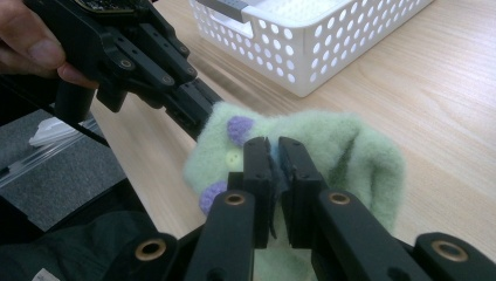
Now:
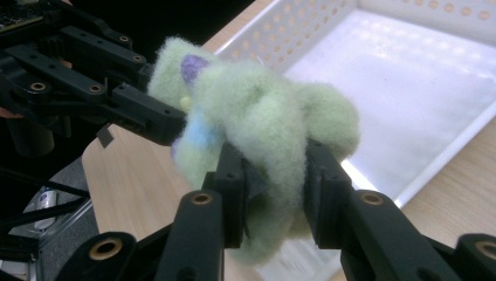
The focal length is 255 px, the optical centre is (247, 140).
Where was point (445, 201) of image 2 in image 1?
[384, 56]
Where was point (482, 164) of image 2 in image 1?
[406, 39]
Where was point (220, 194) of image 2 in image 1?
on the gripper
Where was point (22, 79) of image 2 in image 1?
moved
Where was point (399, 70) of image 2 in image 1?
out of view
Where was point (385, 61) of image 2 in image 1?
out of view
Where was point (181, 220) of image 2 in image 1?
on the gripper
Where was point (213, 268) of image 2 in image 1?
on the gripper
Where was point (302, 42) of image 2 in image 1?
out of view
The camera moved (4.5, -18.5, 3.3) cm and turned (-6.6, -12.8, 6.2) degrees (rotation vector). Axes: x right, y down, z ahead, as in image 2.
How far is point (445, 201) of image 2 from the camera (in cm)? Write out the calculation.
Match in image 1: (384, 56)
Lens distortion: small
Corrected for the turn = (384, 56) rotated by (6.6, 12.8, -6.2) degrees = (465, -17)
Parallax in y = -17 − 201 = -218 px
Pixels from centre = -17 − 140 = -157 px
Depth = (focal length × move down − pixels from centre × move ahead) ÷ parallax = (255 × (-18.5) − (-157) × 3.3) ÷ (-218) = (-4717.5 − (-518.1)) ÷ (-218) = -4199.4 ÷ (-218) = 19.3 cm
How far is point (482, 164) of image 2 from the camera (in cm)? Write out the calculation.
Match in image 1: (406, 39)
Lens distortion: small
Corrected for the turn = (406, 39) rotated by (6.6, 12.8, -6.2) degrees = (497, -47)
Parallax in y = -47 − 164 = -211 px
Pixels from centre = -47 − 140 = -187 px
Depth = (focal length × move down − pixels from centre × move ahead) ÷ parallax = (255 × (-18.5) − (-187) × 3.3) ÷ (-211) = (-4717.5 − (-617.1)) ÷ (-211) = -4100.4 ÷ (-211) = 19.4 cm
